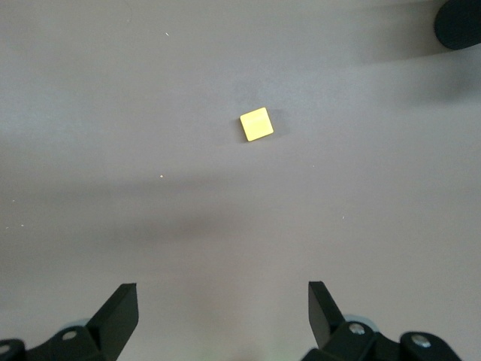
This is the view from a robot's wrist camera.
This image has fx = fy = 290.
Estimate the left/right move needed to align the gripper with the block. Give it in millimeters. right: 41 millimetres
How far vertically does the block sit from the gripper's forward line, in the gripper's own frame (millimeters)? up: 125 millimetres
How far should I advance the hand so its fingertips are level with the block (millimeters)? 392 millimetres
